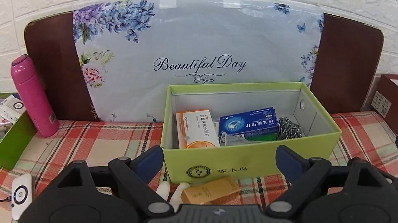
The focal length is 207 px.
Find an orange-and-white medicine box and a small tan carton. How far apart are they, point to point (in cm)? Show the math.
Orange-and-white medicine box: at (197, 129), depth ≈ 35.9 cm
Small tan carton: at (212, 190), depth ≈ 27.2 cm
Gap across the image ≈ 8.1 cm
Depth gap = 35.9 - 27.2 = 8.7 cm
Straight-line distance = √(gap across the image² + depth gap²) = √(8.1² + 8.7²) = 11.9 cm
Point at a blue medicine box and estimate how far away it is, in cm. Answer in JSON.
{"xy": [248, 124], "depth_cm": 37.5}
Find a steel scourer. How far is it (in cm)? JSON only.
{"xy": [290, 129], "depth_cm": 36.8}
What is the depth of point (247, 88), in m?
0.403
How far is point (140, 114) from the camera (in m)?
0.429
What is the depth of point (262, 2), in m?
0.331
